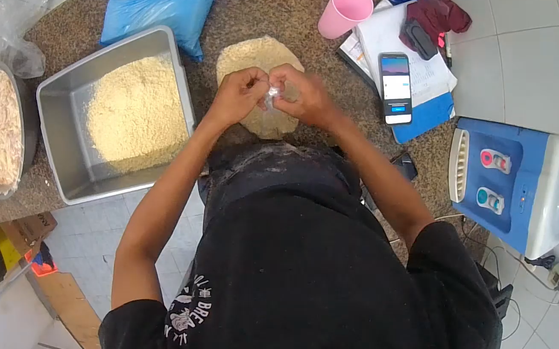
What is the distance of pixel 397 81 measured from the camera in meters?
0.558

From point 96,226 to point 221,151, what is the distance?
5.028ft

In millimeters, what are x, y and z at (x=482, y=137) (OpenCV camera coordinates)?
(520, -91, 518)

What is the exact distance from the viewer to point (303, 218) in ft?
1.080

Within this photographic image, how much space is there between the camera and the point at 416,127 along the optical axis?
60.9cm

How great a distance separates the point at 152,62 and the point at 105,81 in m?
0.137

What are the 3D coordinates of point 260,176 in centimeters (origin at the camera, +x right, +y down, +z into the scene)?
(-3.1, 0.3, 43.6)

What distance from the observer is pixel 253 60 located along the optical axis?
1.639 feet

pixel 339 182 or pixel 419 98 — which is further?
pixel 419 98

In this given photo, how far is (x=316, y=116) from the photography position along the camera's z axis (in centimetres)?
44.2

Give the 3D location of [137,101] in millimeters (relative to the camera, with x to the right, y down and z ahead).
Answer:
(-314, -164, 510)

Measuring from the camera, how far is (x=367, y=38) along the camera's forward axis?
1.673ft

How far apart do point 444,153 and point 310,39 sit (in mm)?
486

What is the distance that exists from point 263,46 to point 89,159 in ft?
1.738

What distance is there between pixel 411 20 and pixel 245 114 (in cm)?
45.4

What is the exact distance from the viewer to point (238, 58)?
49.6 cm

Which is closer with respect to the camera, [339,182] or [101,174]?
[339,182]

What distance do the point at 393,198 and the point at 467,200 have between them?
16.96 inches

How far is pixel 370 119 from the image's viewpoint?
1.997ft

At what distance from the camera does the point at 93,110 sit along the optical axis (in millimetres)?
531
